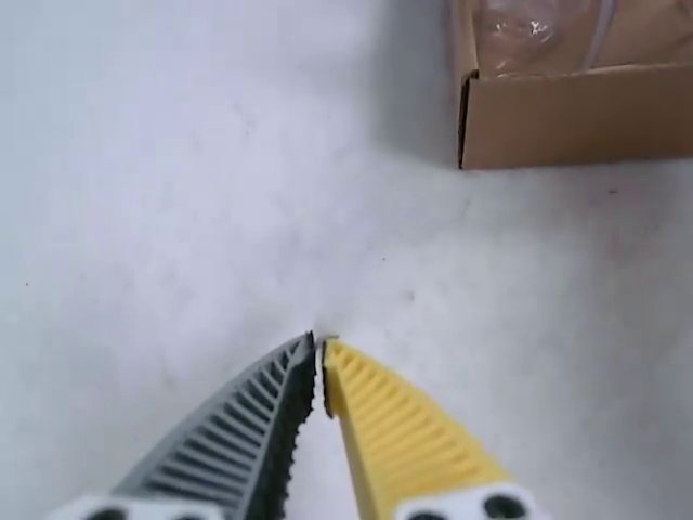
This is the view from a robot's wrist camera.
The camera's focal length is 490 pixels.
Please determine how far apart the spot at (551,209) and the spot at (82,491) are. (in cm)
20.2 cm.

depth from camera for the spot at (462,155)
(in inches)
8.0 in.

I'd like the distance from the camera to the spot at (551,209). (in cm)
19.1 cm.

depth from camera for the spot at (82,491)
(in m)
0.174 m.

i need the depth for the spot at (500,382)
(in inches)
6.5 in.

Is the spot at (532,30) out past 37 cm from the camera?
No.

